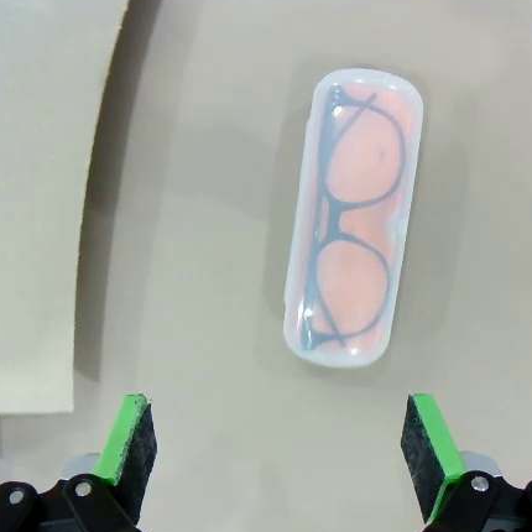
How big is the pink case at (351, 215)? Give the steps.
Real size ≈ 18.3 cm
Edges: (331, 367), (372, 69)
Size in the image = √((372 - 331)² + (367 - 69)²) = 301 px
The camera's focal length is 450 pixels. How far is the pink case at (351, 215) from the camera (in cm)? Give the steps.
Depth = focal length × real size / size in the image = 450 × 18.3 / 301 = 27.4 cm
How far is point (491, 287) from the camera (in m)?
0.265
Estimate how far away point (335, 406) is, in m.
0.282
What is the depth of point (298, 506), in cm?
30.0
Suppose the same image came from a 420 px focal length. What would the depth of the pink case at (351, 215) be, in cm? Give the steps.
Depth = focal length × real size / size in the image = 420 × 18.3 / 301 = 25.5 cm
